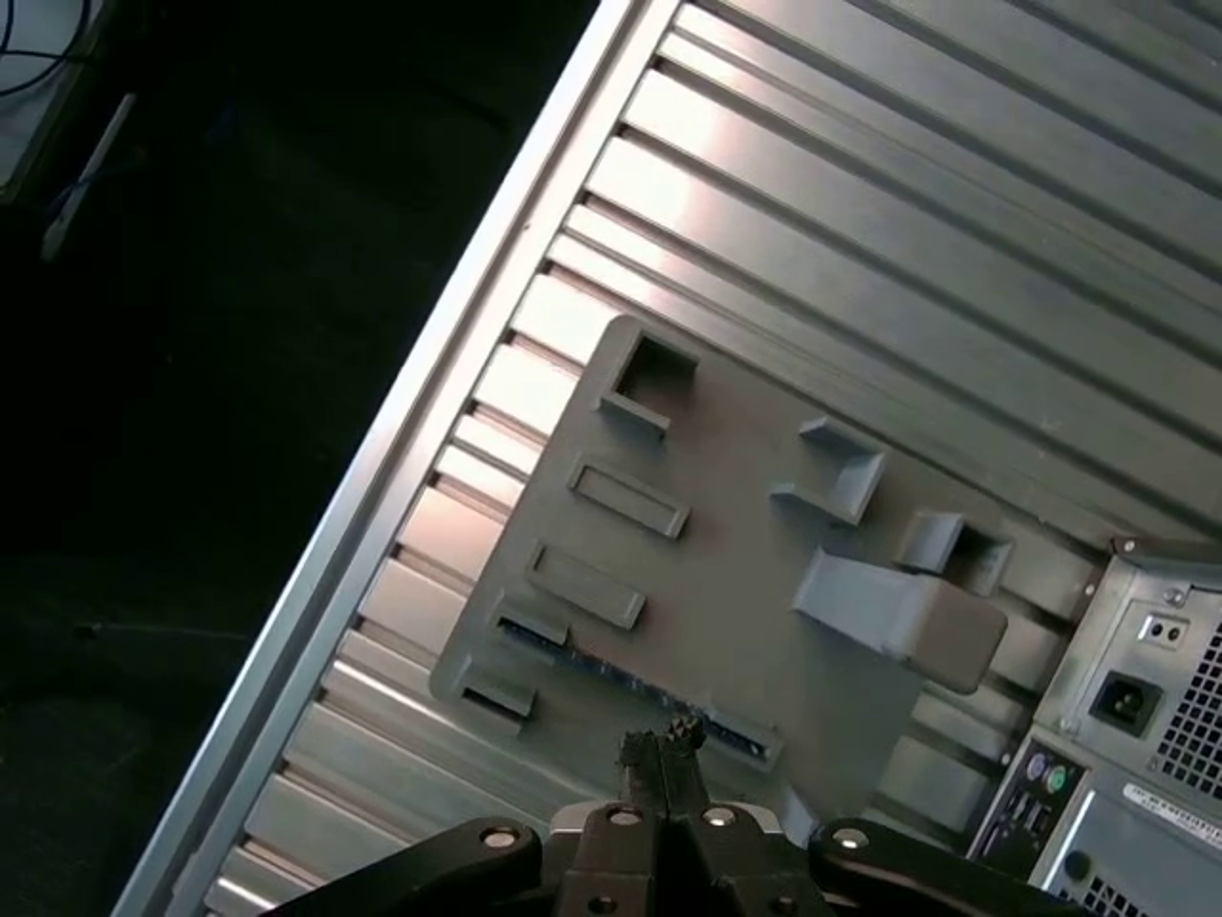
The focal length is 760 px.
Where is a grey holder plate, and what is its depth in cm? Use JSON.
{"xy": [690, 488], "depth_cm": 36.9}
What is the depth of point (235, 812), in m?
0.366
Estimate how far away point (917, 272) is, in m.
0.382
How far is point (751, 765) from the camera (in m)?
0.364
